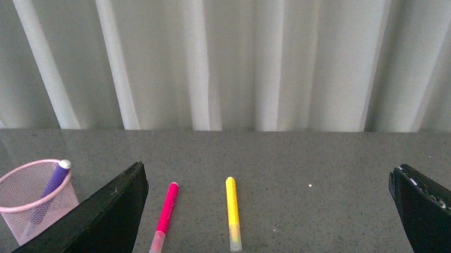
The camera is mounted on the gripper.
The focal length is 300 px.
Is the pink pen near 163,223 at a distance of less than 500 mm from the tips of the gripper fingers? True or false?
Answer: true
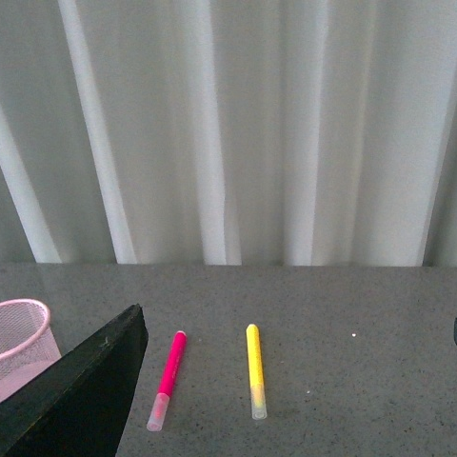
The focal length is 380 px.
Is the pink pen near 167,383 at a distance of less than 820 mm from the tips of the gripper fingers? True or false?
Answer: true
